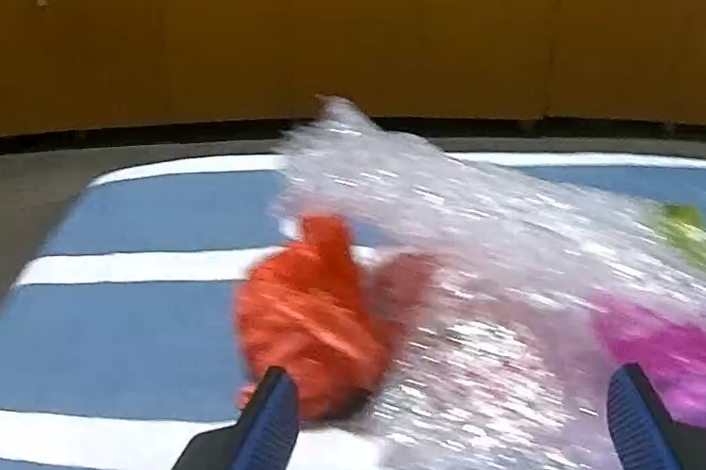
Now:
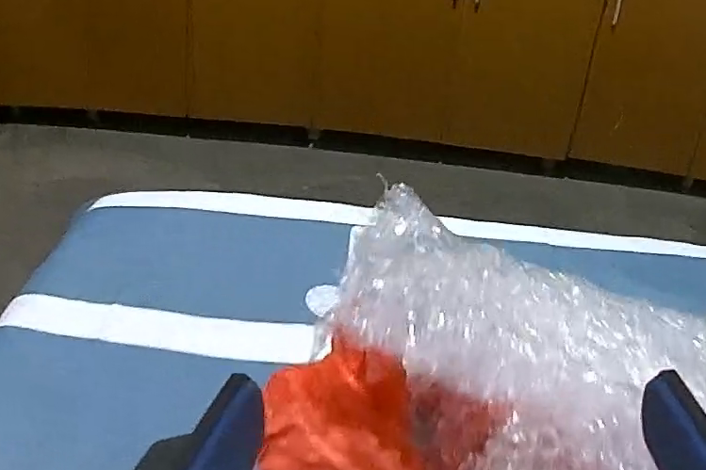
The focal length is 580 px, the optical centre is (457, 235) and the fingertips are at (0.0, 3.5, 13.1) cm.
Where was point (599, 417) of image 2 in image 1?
[530, 270]
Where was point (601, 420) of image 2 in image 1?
[533, 272]
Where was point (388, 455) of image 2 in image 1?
[345, 312]
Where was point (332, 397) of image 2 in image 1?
[295, 272]
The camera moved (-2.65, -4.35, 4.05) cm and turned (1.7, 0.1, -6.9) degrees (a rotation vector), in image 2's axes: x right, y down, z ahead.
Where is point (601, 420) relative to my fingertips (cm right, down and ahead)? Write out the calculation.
Same point in image 1: (533, 272)
Lens distortion: too large to triangulate
Depth by eye: about 18.3 cm
Right of the camera: about 4.8 cm
Down from the camera: about 6.2 cm
From the fingertips = (right, down, depth) - fingertips = (4.8, 6.2, 18.3) - (0.0, 3.5, 13.1) = (4.8, 2.7, 5.2) cm
If I closed now, would that point be between the fingertips? no
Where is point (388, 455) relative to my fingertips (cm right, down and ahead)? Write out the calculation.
Same point in image 1: (345, 312)
Lens distortion: too large to triangulate
Depth by eye: about 18.5 cm
Right of the camera: about -2.3 cm
Down from the camera: about 7.4 cm
From the fingertips = (right, down, depth) - fingertips = (-2.3, 7.4, 18.5) - (0.0, 3.5, 13.1) = (-2.3, 3.9, 5.4) cm
If I closed now, would that point be between the fingertips? no
